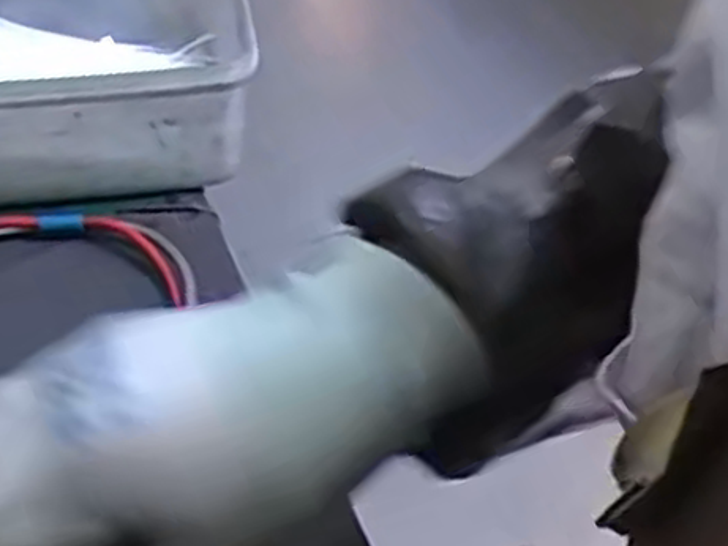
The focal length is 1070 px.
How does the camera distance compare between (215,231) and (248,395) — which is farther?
(215,231)

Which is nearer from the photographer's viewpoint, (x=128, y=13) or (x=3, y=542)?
(x=3, y=542)

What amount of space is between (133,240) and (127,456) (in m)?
0.225

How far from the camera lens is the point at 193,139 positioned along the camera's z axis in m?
0.484

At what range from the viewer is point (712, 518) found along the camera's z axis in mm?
189

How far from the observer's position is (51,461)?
252 millimetres

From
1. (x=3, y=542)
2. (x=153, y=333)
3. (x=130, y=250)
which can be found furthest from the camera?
(x=130, y=250)

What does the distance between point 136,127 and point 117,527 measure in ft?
0.841

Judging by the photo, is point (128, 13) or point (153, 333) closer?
point (153, 333)

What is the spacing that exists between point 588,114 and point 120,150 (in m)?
0.233

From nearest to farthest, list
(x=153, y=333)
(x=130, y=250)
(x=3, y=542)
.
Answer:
(x=3, y=542)
(x=153, y=333)
(x=130, y=250)

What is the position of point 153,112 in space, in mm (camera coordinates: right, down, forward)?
(-93, -71, 470)

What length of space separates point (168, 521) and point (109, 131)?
10.07 inches

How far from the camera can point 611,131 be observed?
32.9 cm

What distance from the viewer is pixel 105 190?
49.5cm

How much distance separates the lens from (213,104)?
1.547ft

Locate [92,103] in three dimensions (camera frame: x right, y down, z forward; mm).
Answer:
(-117, -73, 458)

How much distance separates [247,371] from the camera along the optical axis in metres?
0.269

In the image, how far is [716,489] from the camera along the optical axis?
0.190m

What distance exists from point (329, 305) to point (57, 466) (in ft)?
0.266

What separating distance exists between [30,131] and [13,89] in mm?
24

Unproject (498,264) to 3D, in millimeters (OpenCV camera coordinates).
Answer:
(35, -2, 285)

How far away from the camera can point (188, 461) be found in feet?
0.851
